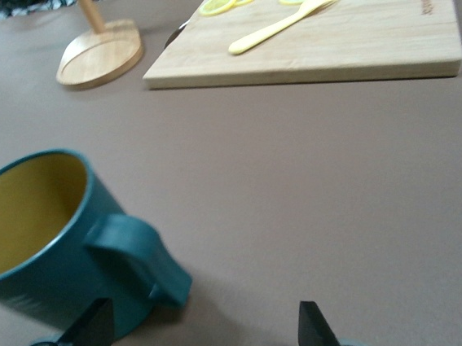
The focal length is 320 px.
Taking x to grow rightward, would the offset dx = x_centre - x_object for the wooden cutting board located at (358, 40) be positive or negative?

negative

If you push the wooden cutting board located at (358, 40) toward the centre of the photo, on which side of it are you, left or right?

right

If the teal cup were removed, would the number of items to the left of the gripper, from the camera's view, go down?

yes

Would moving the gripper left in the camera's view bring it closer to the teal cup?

yes

